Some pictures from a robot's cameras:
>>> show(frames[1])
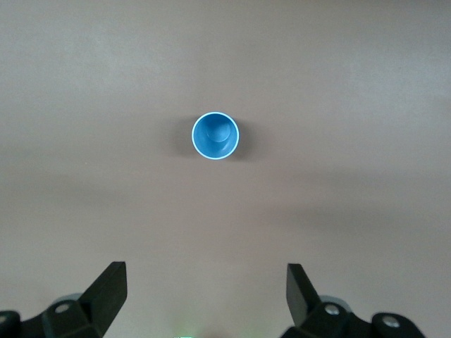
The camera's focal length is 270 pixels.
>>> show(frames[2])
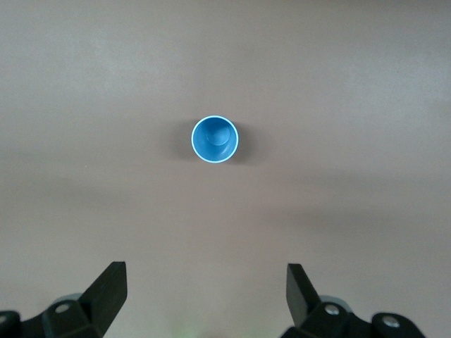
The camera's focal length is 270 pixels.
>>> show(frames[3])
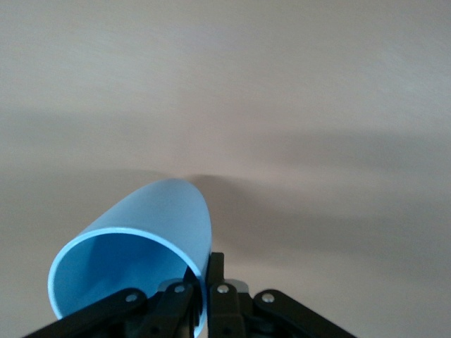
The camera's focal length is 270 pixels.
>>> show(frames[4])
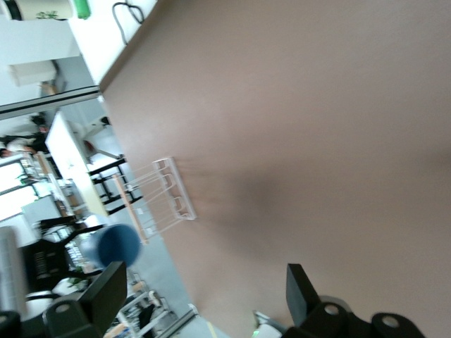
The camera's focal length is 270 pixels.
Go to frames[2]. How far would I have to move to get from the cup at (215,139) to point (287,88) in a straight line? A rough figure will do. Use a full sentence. The Euclidean distance from the cup at (215,139) to point (287,88) measures 174 millimeters.
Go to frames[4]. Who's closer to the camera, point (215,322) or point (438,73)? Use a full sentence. Of point (215,322) and point (438,73), the camera is closer to point (438,73).
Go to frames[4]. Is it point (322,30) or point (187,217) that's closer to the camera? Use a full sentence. In the depth comparison of point (322,30) and point (187,217), the closer one is point (322,30).
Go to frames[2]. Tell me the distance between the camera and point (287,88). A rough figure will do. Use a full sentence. The estimated depth of point (287,88) from the camera is 533 millimeters.
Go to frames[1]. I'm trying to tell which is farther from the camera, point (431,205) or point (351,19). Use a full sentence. Of point (431,205) and point (351,19), the one sitting further away is point (431,205).
